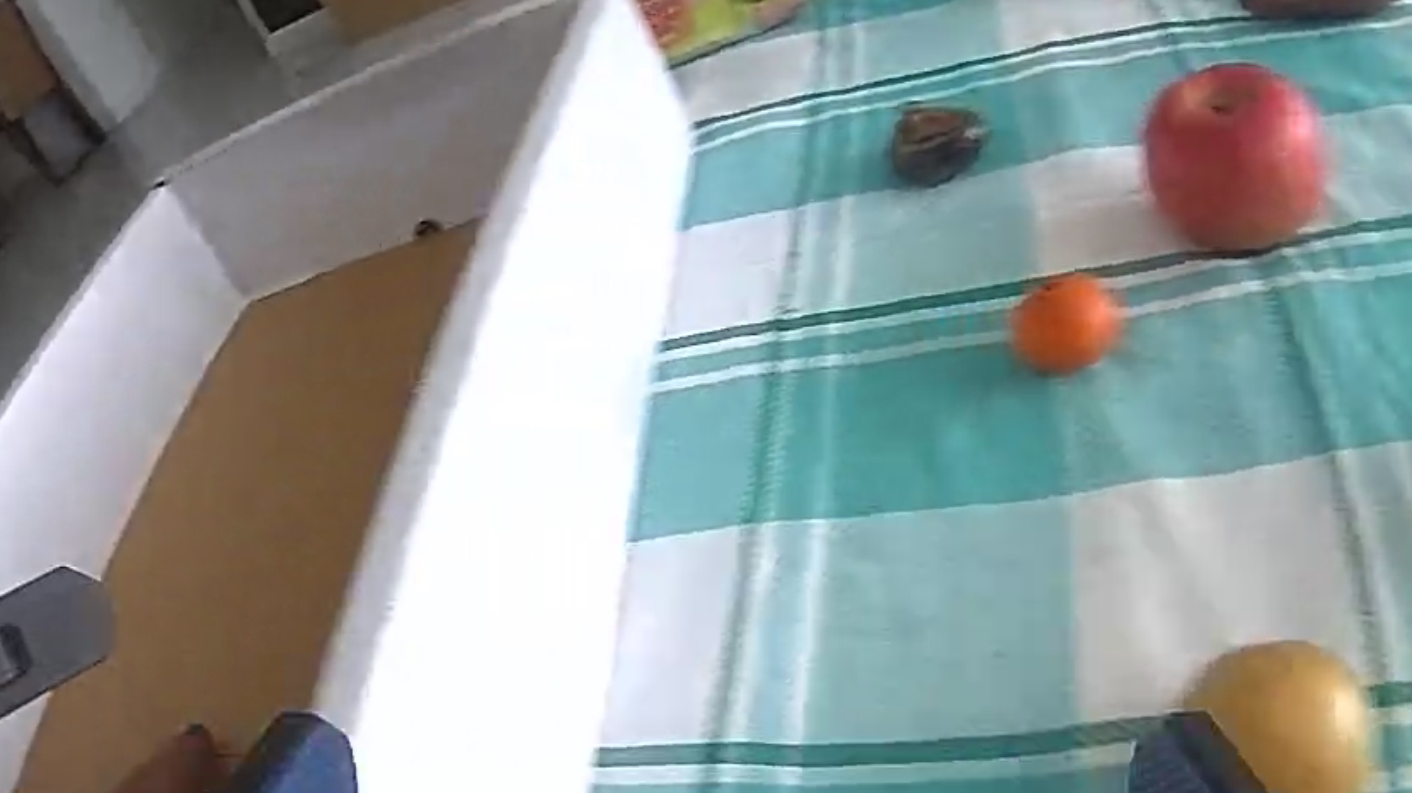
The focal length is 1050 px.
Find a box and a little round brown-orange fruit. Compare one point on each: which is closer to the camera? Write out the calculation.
Box: pixel (338, 458), depth ~ 43.8 cm
Little round brown-orange fruit: pixel (1065, 320), depth ~ 31.7 cm
Comparison: 31.7 < 43.8
Closer to the camera: little round brown-orange fruit
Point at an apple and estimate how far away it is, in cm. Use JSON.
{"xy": [1235, 136], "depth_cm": 30.4}
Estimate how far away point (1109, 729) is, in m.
0.242
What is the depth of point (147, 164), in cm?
313.4
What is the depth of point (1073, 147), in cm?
40.6
